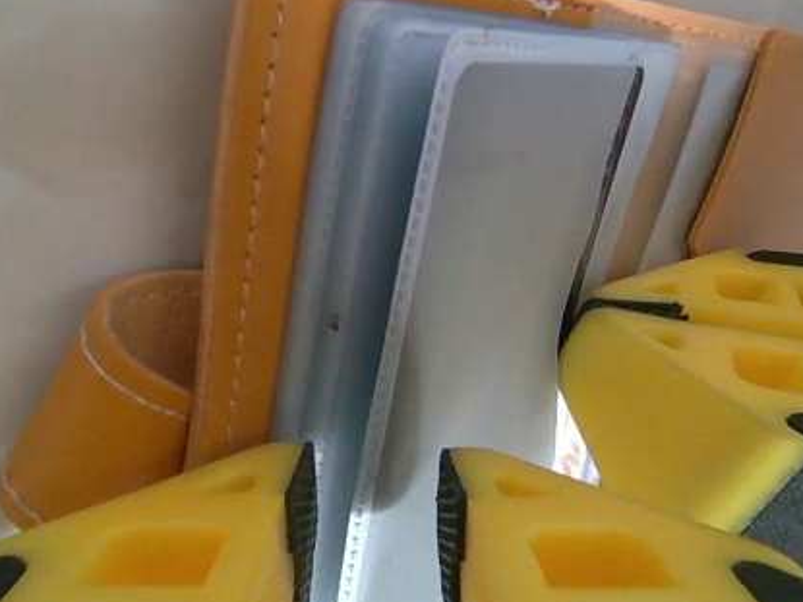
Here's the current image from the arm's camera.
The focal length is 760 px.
[request] Left/right offset of the card holder seen at (271, 217) with respect to the end effector (metres)?
[reply] 0.011 m left
